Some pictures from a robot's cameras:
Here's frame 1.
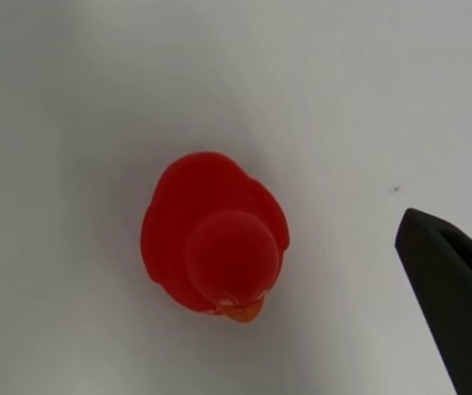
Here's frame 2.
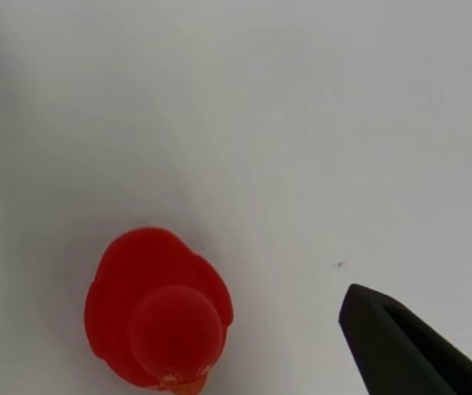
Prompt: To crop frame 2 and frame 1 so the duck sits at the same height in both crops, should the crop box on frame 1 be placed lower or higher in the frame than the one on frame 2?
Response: higher

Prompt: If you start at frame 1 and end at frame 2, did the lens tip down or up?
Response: up

